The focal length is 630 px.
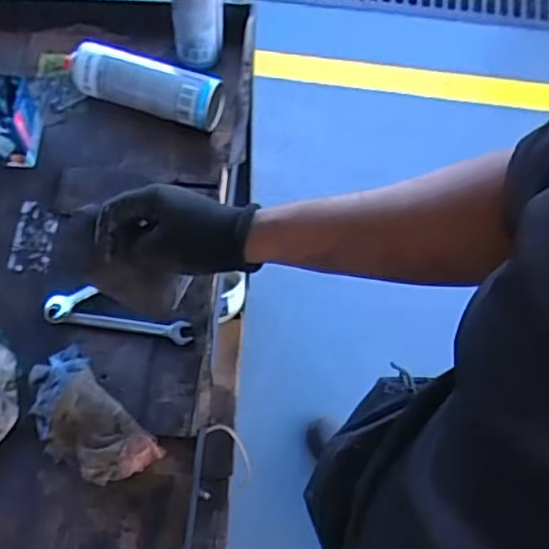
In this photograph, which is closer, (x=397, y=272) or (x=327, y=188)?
(x=397, y=272)

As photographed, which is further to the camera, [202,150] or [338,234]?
[202,150]

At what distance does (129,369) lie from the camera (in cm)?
70.6

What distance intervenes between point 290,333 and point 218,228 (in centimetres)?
83.6

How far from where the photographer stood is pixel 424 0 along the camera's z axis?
2032 mm

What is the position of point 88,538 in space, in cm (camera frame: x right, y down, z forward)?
(-19.1, 27.1, 61.5)

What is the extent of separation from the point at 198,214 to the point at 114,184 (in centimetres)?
32.1

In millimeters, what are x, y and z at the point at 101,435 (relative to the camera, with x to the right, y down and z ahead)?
(-182, 169, 639)

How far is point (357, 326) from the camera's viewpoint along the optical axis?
4.599 ft

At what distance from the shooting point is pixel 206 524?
1.265 m

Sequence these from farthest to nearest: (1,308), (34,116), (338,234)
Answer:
1. (34,116)
2. (1,308)
3. (338,234)

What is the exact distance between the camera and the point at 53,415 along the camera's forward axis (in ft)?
2.173

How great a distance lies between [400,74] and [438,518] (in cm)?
179.2

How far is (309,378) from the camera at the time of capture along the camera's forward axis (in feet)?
4.604

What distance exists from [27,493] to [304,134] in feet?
4.837

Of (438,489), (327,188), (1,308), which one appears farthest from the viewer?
(327,188)

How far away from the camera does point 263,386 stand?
4.485 feet

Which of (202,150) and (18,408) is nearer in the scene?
(18,408)

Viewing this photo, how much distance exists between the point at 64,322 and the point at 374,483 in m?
0.407

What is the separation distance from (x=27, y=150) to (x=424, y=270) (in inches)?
21.73

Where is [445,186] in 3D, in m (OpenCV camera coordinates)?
(0.130, -0.065, 0.505)

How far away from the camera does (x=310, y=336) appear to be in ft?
4.521

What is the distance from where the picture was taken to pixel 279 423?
54.84 inches
